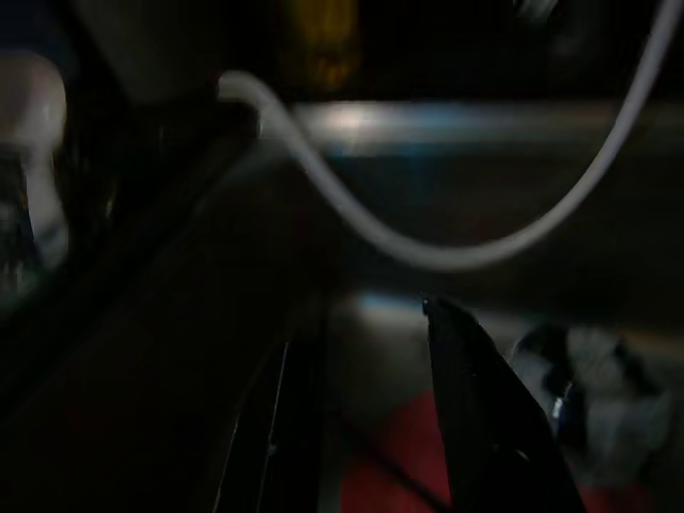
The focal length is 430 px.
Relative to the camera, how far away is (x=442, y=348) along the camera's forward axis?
0.095 m

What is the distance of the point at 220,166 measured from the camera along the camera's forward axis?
33.7 cm

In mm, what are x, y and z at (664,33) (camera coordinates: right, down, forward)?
(180, -118, 239)

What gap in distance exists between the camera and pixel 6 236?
0.765ft

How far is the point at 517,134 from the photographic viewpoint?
299mm

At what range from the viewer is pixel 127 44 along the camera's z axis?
1.141 feet

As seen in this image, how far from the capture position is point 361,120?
0.336 meters

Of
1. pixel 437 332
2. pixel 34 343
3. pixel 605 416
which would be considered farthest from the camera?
pixel 605 416

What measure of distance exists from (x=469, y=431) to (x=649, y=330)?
357 mm

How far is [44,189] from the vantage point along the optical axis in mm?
238

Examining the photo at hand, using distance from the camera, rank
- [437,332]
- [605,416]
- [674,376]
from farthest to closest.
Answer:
[674,376] → [605,416] → [437,332]

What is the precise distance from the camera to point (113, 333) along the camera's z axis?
0.248 metres

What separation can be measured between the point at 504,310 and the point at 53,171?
0.350 m

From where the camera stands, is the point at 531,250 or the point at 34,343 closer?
the point at 34,343

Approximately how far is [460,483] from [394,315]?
0.341m

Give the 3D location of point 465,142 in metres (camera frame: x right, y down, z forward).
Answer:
(0.090, -0.075, 0.312)

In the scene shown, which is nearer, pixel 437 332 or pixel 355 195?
pixel 437 332

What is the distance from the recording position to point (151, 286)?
27.1cm

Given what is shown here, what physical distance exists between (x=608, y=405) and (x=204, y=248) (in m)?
0.290

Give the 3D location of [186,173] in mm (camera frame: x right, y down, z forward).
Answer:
(-113, -53, 312)

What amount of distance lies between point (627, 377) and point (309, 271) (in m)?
0.260

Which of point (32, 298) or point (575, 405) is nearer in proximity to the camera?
point (32, 298)
